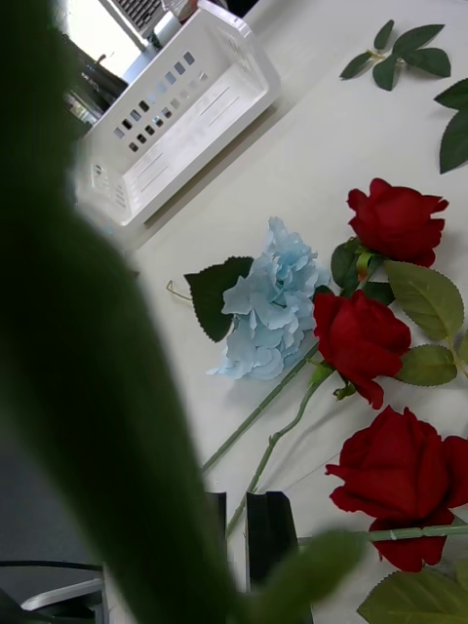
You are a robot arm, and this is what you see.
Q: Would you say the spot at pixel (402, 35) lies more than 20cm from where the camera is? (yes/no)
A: yes
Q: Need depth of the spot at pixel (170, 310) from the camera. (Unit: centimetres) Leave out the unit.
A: 54.4
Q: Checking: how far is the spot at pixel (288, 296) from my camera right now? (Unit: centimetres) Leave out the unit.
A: 34.8
